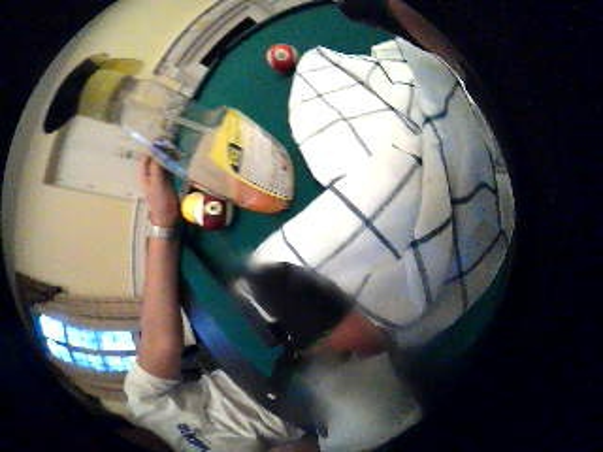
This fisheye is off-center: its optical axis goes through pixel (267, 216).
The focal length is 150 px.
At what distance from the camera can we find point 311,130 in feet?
0.425

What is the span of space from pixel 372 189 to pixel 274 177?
0.087m

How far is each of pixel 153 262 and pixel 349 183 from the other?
0.316m

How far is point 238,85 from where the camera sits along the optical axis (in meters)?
0.318

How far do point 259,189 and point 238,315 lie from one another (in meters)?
0.143

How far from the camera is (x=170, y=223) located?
230 millimetres

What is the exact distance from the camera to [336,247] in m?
0.105

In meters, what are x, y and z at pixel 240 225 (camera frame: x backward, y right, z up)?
(-0.222, -0.042, -0.014)

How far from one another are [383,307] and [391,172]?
0.091m

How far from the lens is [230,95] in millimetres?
334

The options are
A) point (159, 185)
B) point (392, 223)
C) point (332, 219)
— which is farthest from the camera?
point (159, 185)

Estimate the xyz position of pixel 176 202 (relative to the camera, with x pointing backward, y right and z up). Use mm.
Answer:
(-230, -160, 24)

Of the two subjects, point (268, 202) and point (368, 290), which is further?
point (268, 202)

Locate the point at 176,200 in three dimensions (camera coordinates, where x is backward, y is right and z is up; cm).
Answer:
(-23.0, -16.0, 2.7)

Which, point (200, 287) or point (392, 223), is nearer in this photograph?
point (392, 223)

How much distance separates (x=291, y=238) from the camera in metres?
0.132

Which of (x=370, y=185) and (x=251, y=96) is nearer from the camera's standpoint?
(x=370, y=185)

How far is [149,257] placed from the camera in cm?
22.2

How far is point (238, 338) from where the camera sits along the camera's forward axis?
139 millimetres

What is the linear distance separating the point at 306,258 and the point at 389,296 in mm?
71

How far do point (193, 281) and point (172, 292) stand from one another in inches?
2.34

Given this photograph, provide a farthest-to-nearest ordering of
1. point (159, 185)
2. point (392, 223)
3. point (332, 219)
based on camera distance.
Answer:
point (159, 185) > point (332, 219) > point (392, 223)

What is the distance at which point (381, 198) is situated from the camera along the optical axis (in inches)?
3.26
